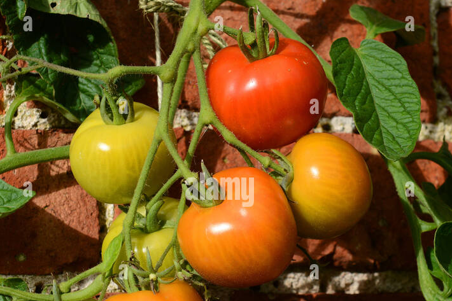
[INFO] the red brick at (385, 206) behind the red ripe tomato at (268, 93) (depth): 13.1cm
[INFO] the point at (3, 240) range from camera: 49.7cm
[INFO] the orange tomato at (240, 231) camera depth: 39.3cm
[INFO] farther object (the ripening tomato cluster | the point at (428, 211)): the point at (428, 211)
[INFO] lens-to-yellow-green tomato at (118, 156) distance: 42.5cm
